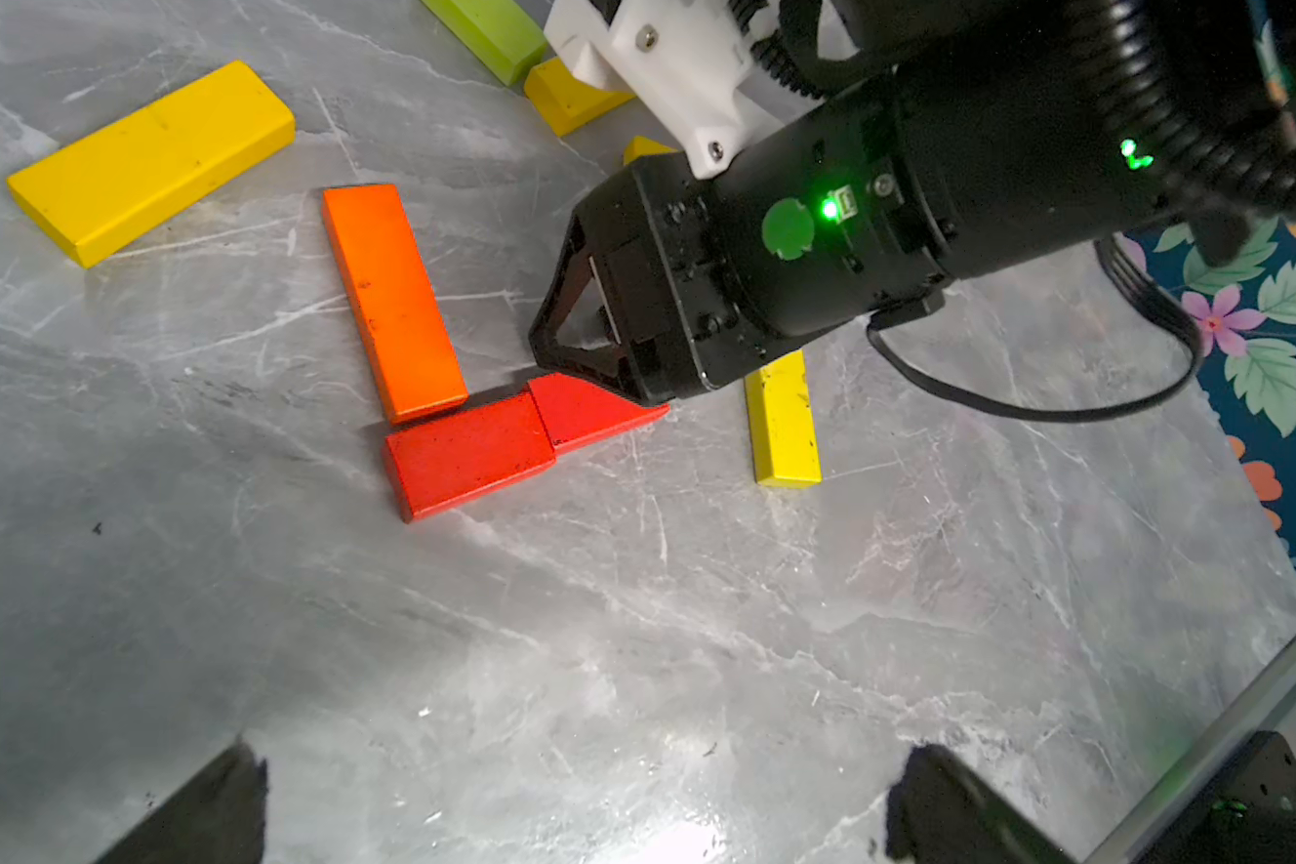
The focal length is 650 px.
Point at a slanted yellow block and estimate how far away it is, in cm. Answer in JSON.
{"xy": [787, 462], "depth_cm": 30.8}
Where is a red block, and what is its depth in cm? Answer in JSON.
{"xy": [455, 458], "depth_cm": 24.0}
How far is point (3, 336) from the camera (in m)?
0.207
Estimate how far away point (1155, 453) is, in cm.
48.1
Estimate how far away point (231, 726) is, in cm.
20.0
